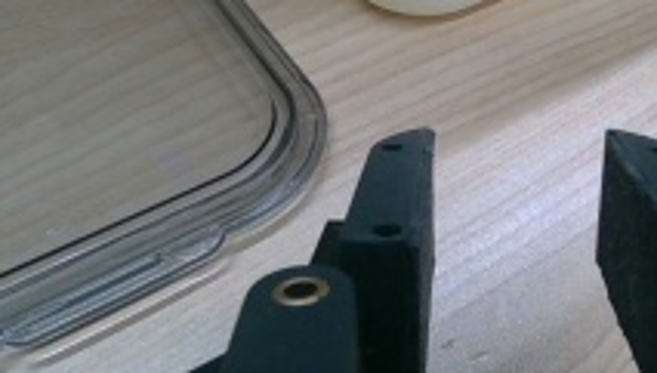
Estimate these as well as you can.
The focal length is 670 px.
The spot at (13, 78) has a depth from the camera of 18.5 cm.
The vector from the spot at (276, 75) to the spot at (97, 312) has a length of 7.0 cm.
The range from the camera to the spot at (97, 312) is 14.2 cm.
